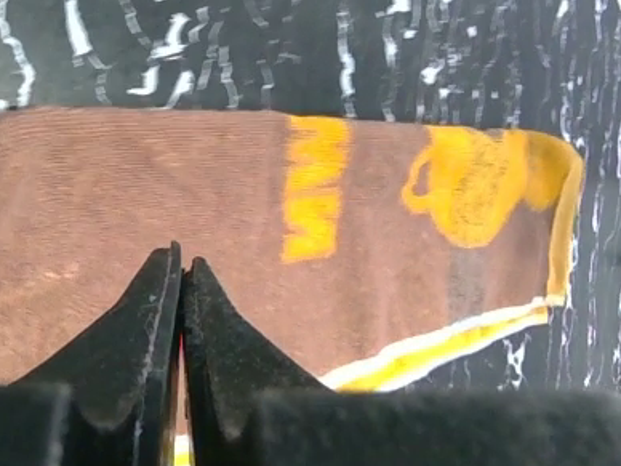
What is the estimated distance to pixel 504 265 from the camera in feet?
1.50

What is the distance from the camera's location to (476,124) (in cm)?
42.7

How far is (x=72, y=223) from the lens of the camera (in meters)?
0.20

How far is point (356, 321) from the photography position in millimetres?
325

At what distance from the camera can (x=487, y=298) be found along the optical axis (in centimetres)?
43.9

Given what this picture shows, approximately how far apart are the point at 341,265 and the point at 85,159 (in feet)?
0.47

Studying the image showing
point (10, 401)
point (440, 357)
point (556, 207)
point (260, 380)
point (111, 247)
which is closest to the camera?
point (10, 401)

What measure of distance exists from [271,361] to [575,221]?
52.5 cm

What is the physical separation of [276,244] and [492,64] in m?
0.23

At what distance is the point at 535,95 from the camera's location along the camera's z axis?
0.49 meters

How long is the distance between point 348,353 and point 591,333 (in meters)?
0.38

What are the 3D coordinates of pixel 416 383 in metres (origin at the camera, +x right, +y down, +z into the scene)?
(0.055, 0.080, 0.393)

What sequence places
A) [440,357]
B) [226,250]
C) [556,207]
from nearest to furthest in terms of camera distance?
[226,250] → [440,357] → [556,207]

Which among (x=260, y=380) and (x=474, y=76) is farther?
(x=474, y=76)

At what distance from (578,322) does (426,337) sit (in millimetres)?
274

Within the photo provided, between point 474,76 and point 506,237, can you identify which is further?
point 506,237

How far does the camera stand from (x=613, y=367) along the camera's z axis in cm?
69.7

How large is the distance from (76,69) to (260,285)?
110 millimetres

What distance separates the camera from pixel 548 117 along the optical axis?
0.52 metres

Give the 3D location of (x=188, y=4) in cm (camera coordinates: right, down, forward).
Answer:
(-4.3, -8.0, 23.5)

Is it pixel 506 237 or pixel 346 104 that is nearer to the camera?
pixel 346 104

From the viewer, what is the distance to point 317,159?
289 millimetres

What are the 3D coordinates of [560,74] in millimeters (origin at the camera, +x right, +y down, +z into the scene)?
(178, -115, 529)
